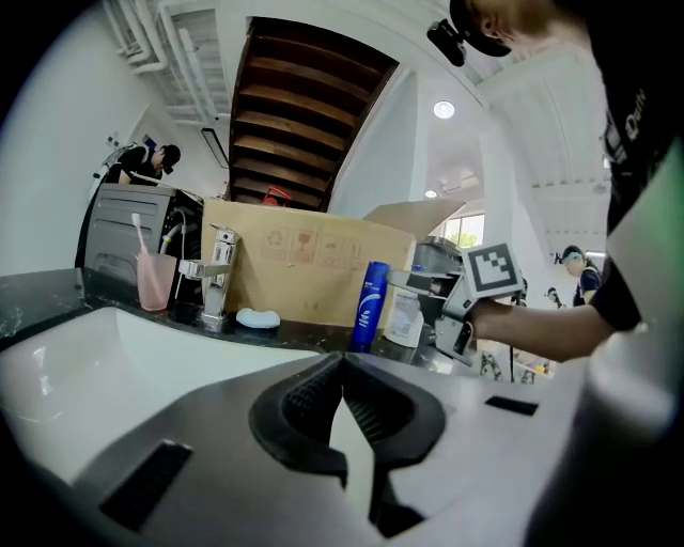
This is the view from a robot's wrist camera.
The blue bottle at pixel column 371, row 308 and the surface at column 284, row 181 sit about 216.3cm from each other.
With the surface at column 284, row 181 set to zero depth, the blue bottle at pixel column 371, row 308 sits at -154.0cm.
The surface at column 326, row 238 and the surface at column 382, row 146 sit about 126.1cm from each other.
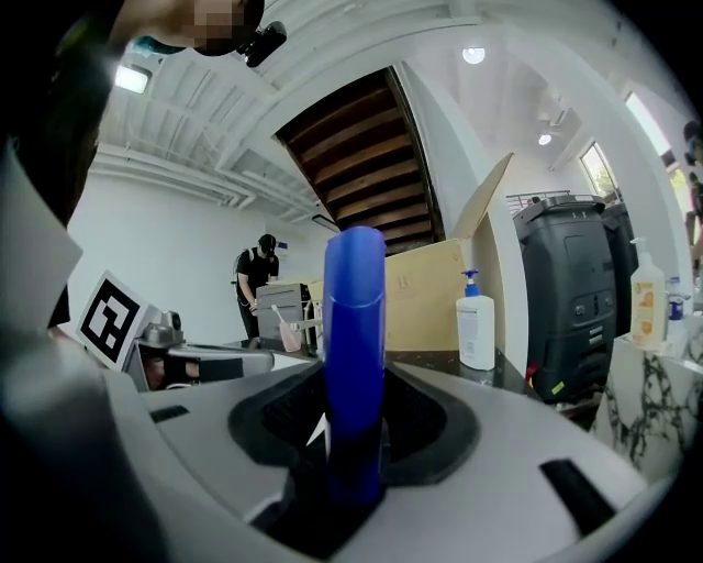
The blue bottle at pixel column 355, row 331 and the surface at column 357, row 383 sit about 2.6cm from each other.
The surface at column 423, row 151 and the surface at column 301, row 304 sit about 215.3cm from each other.
